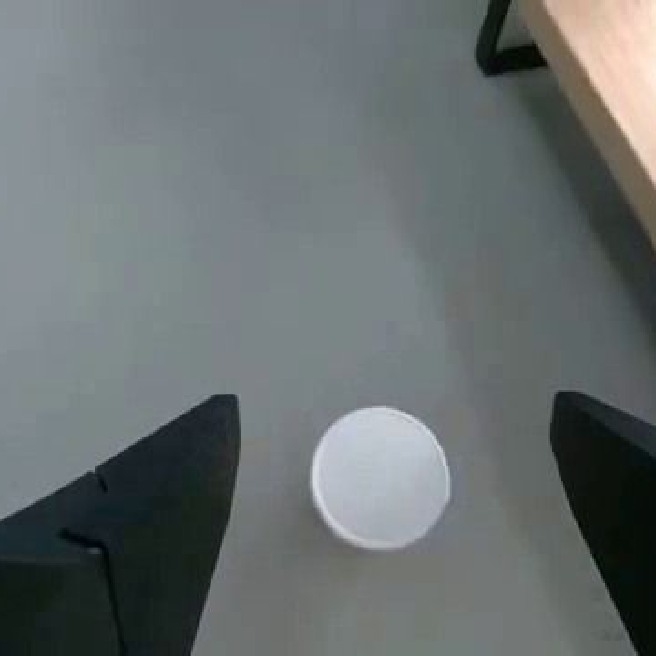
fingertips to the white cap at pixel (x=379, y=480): 0.011 meters
